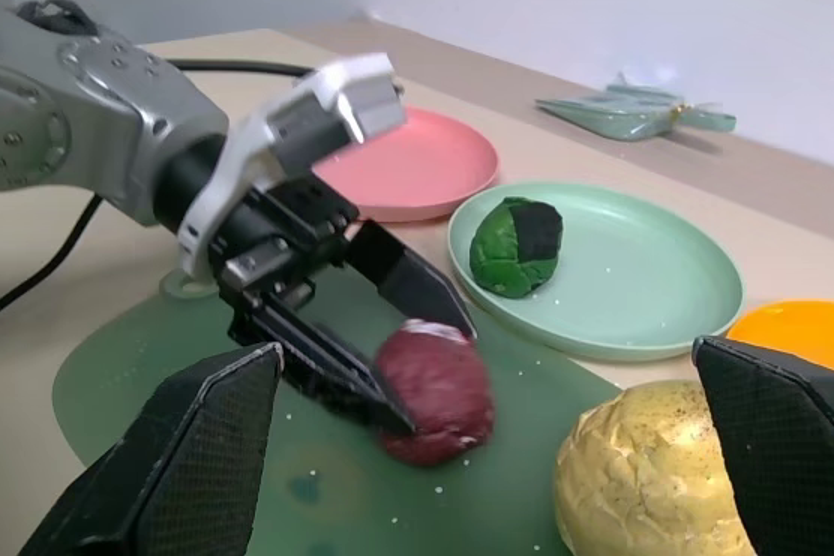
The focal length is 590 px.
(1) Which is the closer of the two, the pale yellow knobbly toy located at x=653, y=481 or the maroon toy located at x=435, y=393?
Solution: The pale yellow knobbly toy.
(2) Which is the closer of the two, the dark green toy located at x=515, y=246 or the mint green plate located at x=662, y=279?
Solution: The dark green toy.
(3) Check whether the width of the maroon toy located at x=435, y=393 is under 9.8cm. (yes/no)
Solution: Yes.
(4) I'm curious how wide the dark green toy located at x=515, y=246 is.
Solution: About 5.3cm.
